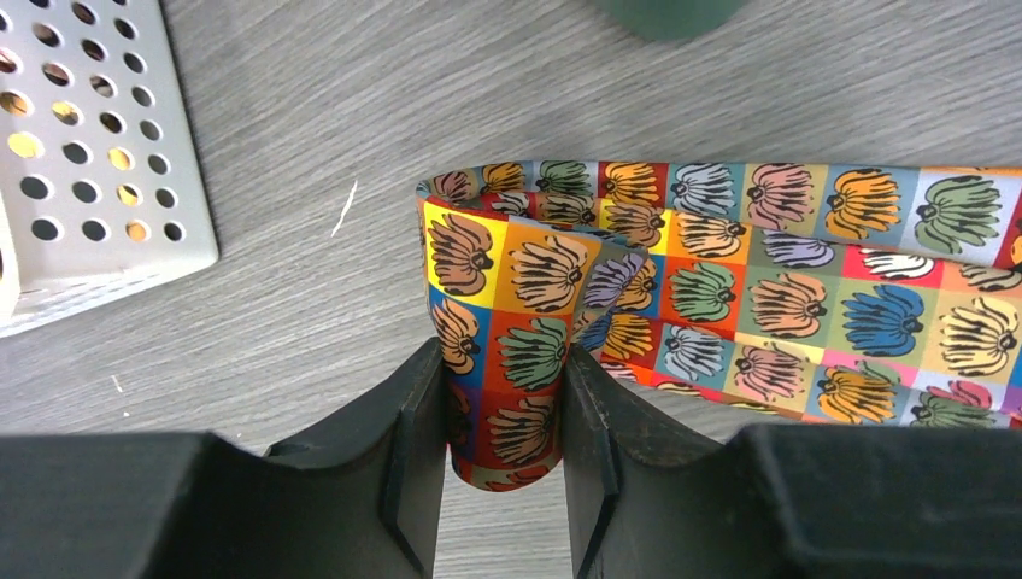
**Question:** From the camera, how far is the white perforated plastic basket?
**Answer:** 0.198 m

